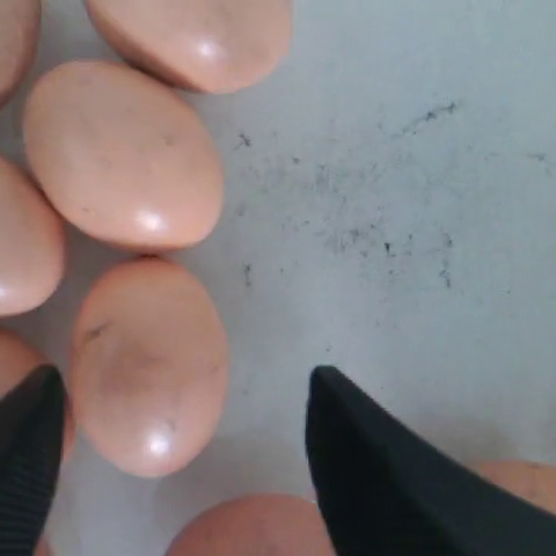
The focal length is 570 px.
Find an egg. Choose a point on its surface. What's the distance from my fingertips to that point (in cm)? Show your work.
Where the fingertips would meet: pixel (191, 405), depth ≈ 12.0 cm
Egg: pixel (124, 161), depth ≈ 13.5 cm
Ahead = object depth - fingertip depth = 13.5 - 12.0 = 1.5 cm
Right of the fingertips ≈ -1.6 cm
Down from the fingertips ≈ -5.4 cm
Total distance = √(ahead² + right² + down²) = √(1.5² + (-1.6)² + (-5.4)²) = 5.8 cm
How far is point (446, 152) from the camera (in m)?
0.184
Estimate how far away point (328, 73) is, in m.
0.180
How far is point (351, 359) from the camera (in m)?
0.185
